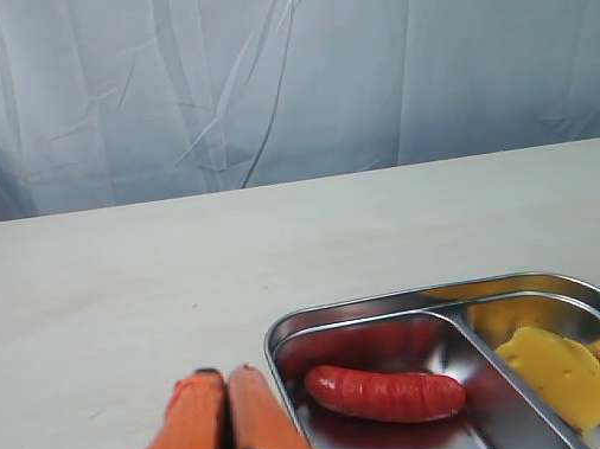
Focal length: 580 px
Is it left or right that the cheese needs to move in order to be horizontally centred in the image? left
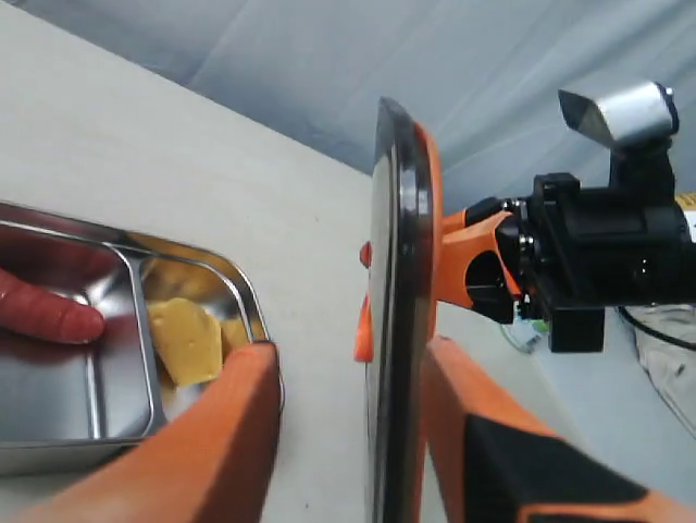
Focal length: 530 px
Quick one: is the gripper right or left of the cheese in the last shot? right
